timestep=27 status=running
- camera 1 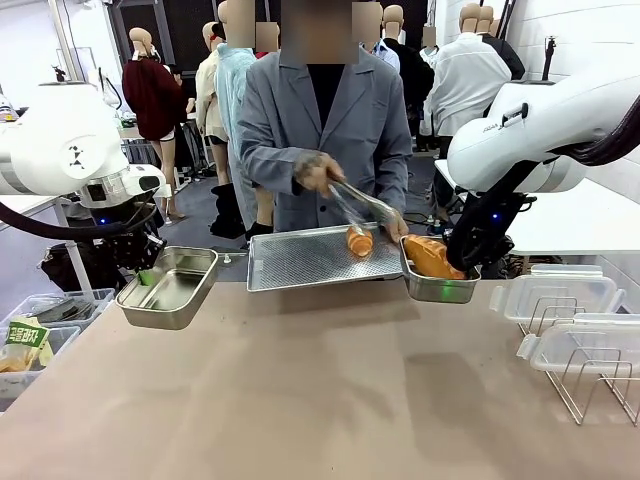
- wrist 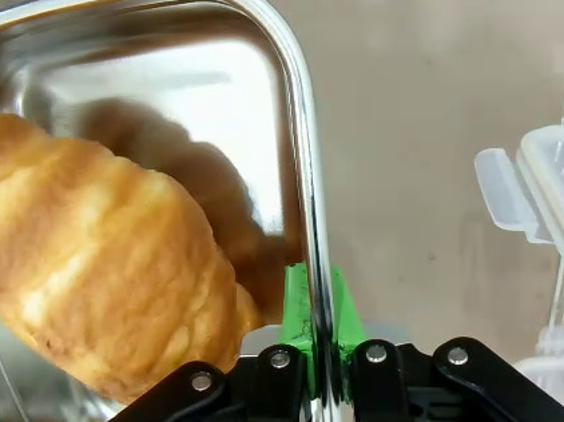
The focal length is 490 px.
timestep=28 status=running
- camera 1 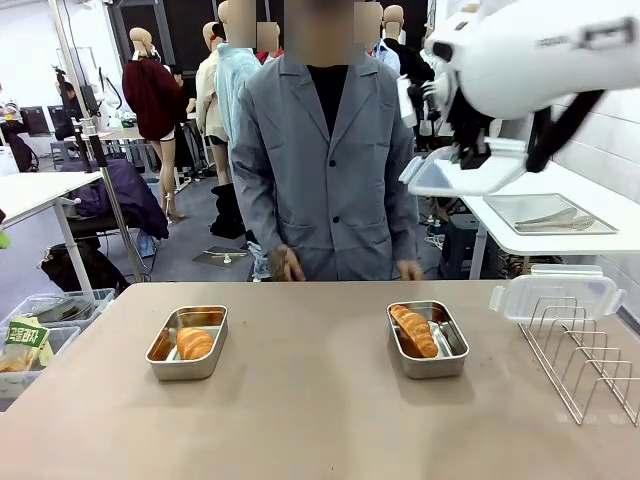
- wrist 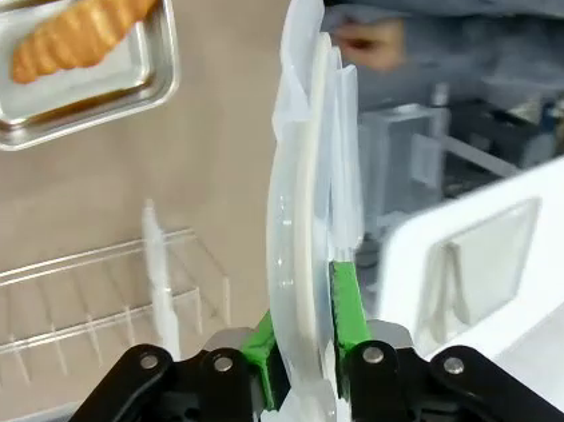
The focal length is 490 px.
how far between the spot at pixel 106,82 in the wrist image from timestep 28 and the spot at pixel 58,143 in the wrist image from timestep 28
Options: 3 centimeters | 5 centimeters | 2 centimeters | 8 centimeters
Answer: 8 centimeters
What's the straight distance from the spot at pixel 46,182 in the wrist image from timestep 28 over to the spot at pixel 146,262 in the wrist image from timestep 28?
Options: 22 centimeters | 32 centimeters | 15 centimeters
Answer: 15 centimeters
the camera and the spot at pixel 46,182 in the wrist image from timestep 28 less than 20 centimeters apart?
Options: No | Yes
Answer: No
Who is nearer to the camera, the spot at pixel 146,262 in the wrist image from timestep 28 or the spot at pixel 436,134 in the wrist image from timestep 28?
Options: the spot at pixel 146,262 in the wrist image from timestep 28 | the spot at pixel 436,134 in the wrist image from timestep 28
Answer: the spot at pixel 146,262 in the wrist image from timestep 28
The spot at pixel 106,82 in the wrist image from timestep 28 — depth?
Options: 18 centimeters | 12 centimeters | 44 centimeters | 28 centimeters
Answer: 44 centimeters
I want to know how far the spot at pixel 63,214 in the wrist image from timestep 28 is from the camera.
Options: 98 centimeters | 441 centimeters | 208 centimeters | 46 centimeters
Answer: 46 centimeters
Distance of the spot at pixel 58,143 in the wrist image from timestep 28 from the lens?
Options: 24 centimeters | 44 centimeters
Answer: 44 centimeters
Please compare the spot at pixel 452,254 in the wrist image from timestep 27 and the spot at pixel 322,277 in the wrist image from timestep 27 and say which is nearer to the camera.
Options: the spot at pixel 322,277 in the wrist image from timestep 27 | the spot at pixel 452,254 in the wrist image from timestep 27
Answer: the spot at pixel 322,277 in the wrist image from timestep 27
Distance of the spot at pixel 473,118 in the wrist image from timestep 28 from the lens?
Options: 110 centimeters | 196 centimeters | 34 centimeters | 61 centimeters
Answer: 196 centimeters
